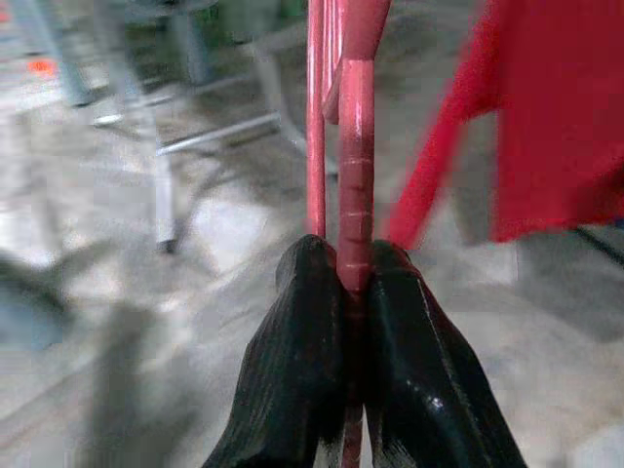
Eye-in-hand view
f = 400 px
I need to know which is nearer the camera, pixel column 195, row 302 or pixel column 147, row 410.
A: pixel column 195, row 302
B: pixel column 147, row 410
Answer:
B
What's the depth to pixel column 77, row 363?
A: 81.0 centimetres
B: 40.4 centimetres
Answer:
A
What distance is pixel column 152, row 331 from the camera at?
A: 139.2 centimetres
B: 231.0 centimetres
C: 50.5 centimetres
D: 83.9 centimetres
Answer:
D
Looking at this photo, what's the depth of pixel column 255, row 296?
A: 155.4 centimetres
B: 28.5 centimetres
C: 50.2 centimetres
D: 88.3 centimetres
Answer:
D
depth of pixel column 142, row 278
A: 91.0 centimetres
B: 190.7 centimetres
Answer:
A
Give me the direct distance from pixel column 77, row 363 to pixel column 255, row 296.
A: 38.5 centimetres
B: 24.0 centimetres
Answer:
A
